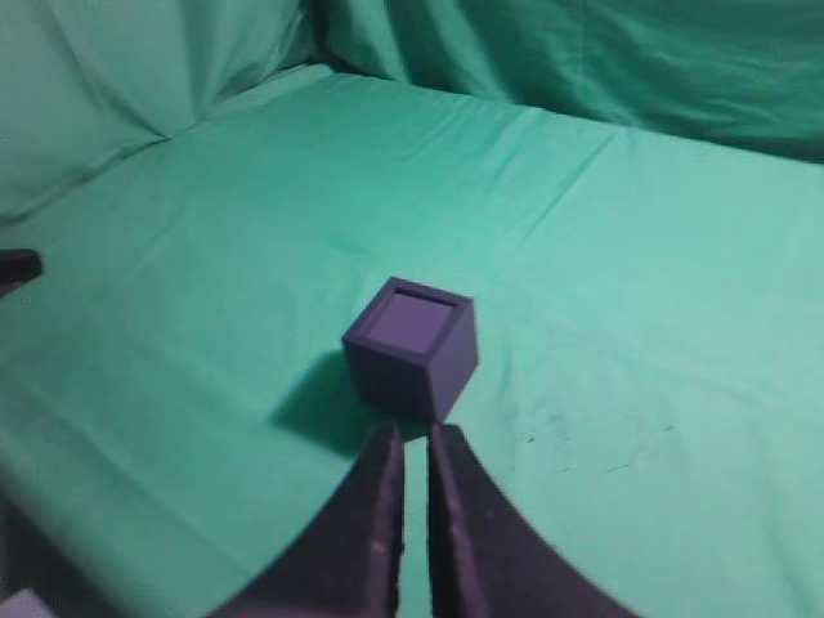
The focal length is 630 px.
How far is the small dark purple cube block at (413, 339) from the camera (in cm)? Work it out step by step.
Real size ≈ 11.1 cm
Opposite edges: (392, 414), (428, 287)
Size in the image = √((428 − 392)² + (414 − 287)²) = 132 px
Distance from the camera = focal length × real size ÷ size in the image = 630 × 11.1 ÷ 132 = 53.0 cm
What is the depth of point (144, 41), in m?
0.859
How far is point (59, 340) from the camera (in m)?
0.662
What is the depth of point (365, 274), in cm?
67.6
